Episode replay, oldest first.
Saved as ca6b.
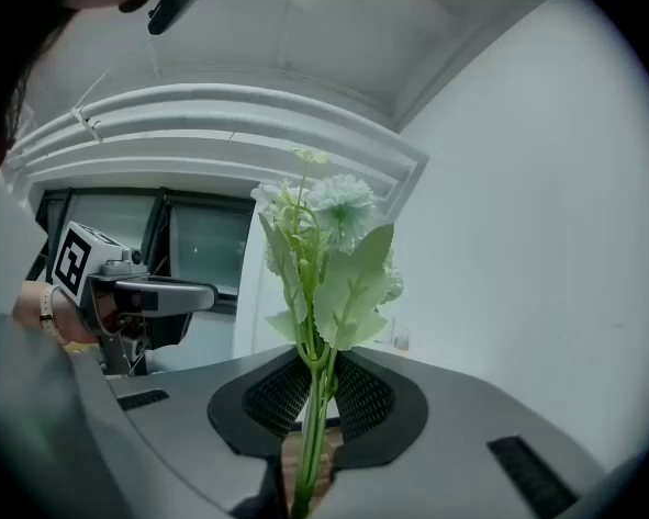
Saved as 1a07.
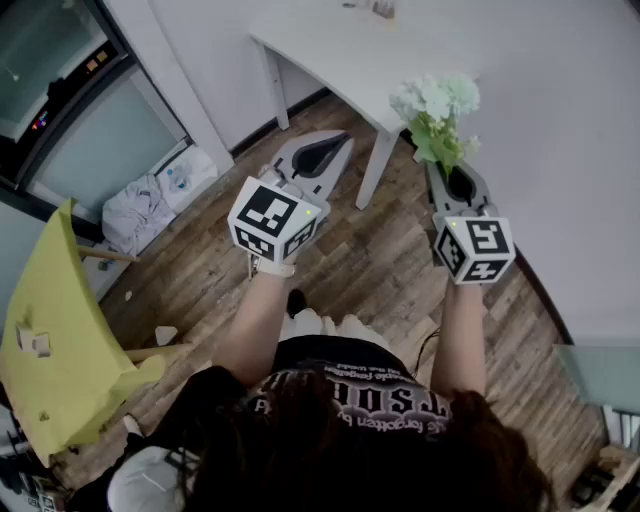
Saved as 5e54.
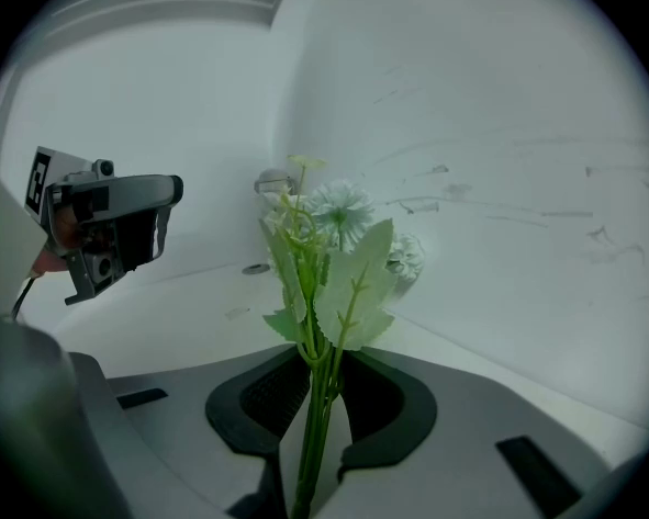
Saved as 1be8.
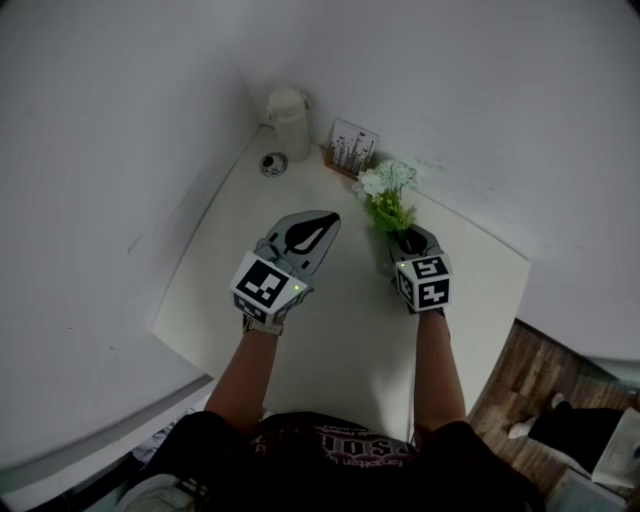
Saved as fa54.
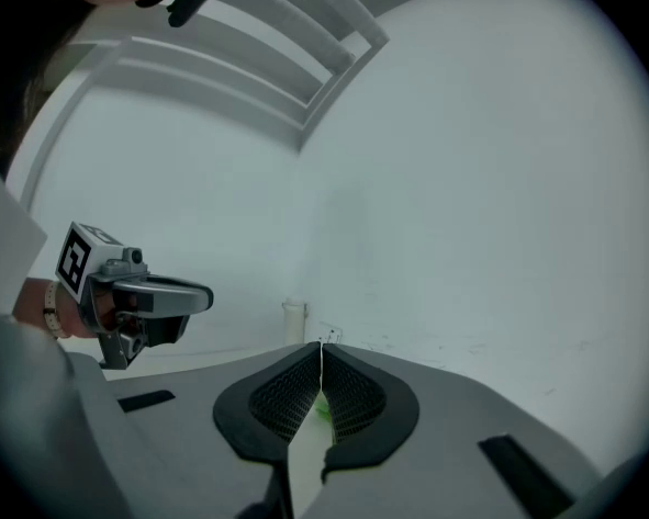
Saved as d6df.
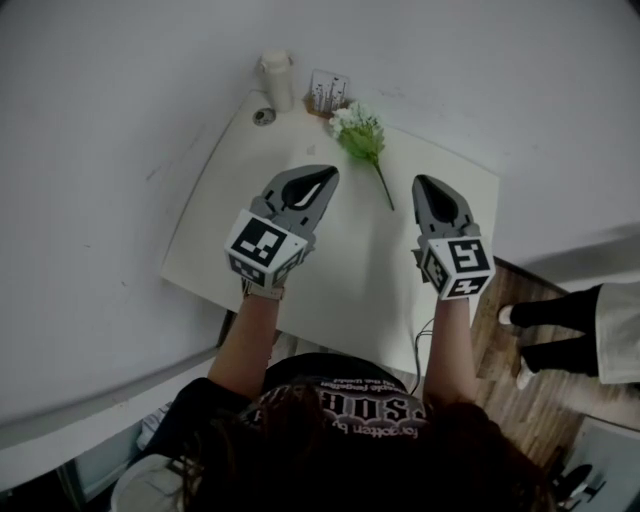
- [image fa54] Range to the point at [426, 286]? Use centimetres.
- Roughly 26.8 cm
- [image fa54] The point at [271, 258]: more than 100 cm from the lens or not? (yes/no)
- No
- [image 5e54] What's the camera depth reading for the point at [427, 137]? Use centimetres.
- Roughly 11.2 cm
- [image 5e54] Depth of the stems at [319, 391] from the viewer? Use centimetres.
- Roughly 8.6 cm
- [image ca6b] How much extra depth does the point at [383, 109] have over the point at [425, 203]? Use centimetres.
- Roughly 16.5 cm
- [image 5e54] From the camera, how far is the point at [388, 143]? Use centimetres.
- Roughly 14.4 cm
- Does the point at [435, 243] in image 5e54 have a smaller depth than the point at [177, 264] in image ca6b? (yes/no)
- Yes
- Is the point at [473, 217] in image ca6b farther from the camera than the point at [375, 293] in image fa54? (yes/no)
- Yes
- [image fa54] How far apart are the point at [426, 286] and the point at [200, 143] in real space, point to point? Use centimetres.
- Roughly 74.3 cm
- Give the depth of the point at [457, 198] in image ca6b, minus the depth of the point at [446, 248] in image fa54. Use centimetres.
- 35.1 cm
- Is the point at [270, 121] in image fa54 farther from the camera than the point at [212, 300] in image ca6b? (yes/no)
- Yes
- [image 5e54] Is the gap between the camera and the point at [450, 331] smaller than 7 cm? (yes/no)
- No
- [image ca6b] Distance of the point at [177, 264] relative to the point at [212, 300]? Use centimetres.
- Roughly 113.2 cm
